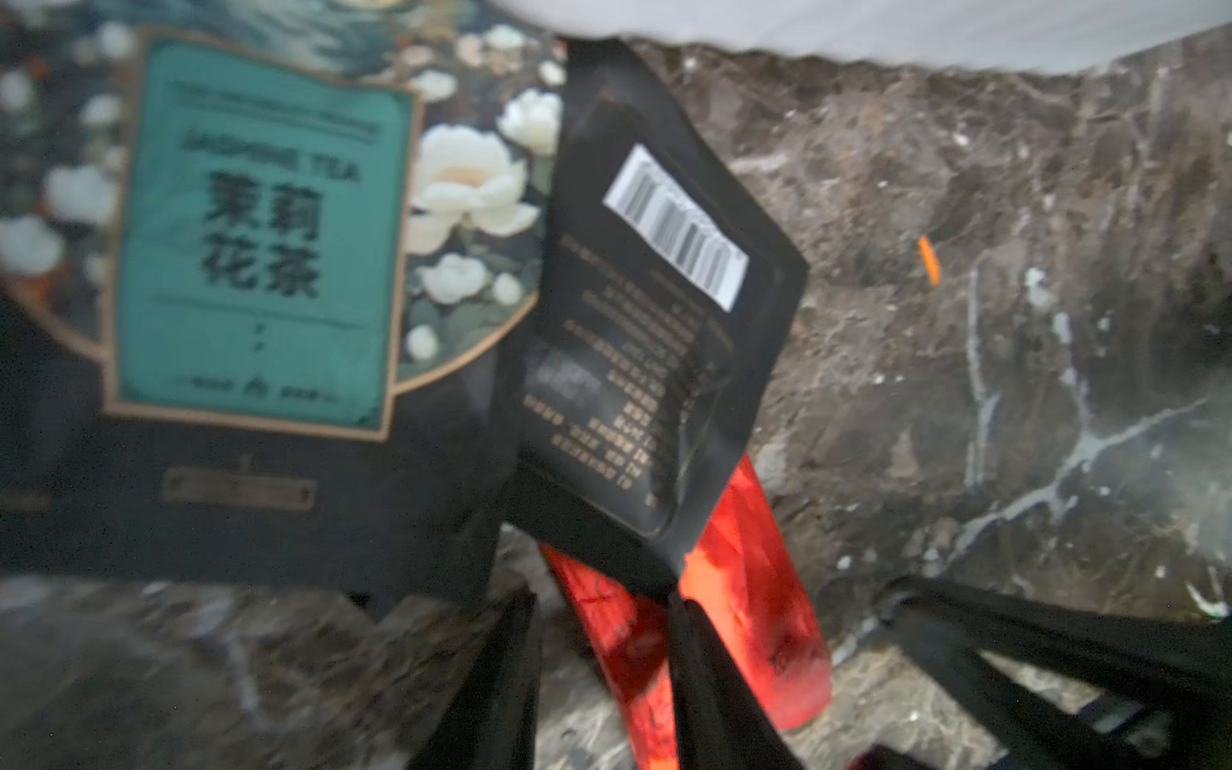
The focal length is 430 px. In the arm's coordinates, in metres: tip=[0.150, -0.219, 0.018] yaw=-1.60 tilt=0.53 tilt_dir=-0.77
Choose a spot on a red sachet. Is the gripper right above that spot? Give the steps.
Red sachet: at (745, 601)
Going straight down, the gripper lands at: (605, 618)
Offset right in the picture ≈ 0.029 m
Offset up in the picture ≈ 0.003 m
Picture right, in the arm's axes = (cos(yaw), sin(yaw)) = (cos(-1.60), sin(-1.60)) = (-0.029, -1.000)
Picture up, in the arm's axes = (-sin(yaw), cos(yaw)) = (1.000, -0.029)
Move = offset right * picture right + offset up * picture up = 0.029 * (-0.029, -1.000) + 0.003 * (1.000, -0.029) = (0.002, -0.029) m
New position = tip + move = (0.150, -0.219) + (0.002, -0.029) = (0.152, -0.248) m
Length of the move = sqrt(0.002^2 + (-0.029)^2) = 0.029 m
Lined up (within 0.02 m)? 0.029 >= 0.02, so no
